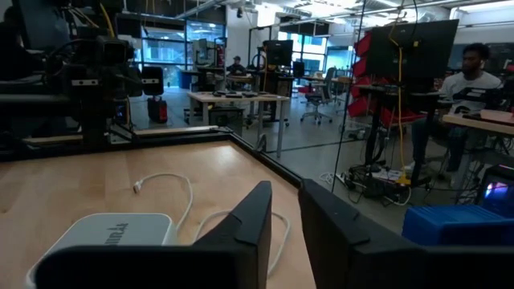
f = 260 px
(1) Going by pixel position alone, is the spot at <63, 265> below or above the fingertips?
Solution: below
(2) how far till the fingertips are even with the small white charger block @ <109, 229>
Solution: roughly 30 millimeters
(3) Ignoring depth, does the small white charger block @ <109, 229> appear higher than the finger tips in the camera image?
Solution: no
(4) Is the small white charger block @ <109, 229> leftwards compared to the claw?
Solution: yes
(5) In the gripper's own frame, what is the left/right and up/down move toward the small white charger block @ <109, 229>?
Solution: left 99 millimeters; down 44 millimeters
